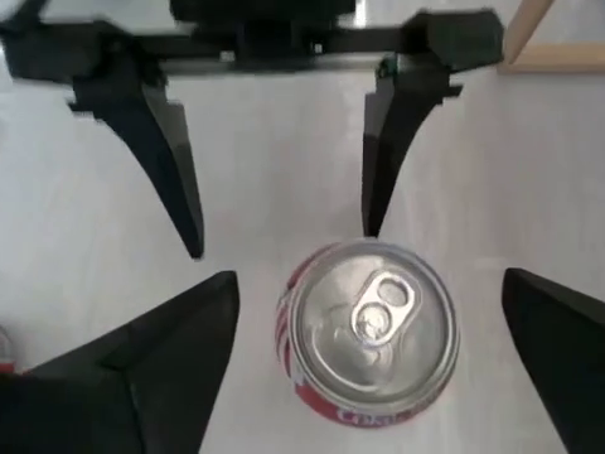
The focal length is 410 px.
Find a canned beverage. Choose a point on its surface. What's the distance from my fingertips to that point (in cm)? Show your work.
Where the fingertips would meet: pixel (373, 296), depth ≈ 10.9 cm
Canned beverage: pixel (367, 329), depth ≈ 12.1 cm
Ahead = object depth − fingertip depth = 12.1 − 10.9 = 1.2 cm
Right of the fingertips ≈ -0.1 cm
Down from the fingertips ≈ 1.2 cm
Straight-line distance = √(ahead² + right² + down²) = √(1.2² + (-0.1)² + 1.2²) = 1.7 cm
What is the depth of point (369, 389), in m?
0.118
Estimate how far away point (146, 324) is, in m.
0.074
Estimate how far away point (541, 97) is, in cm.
30.8
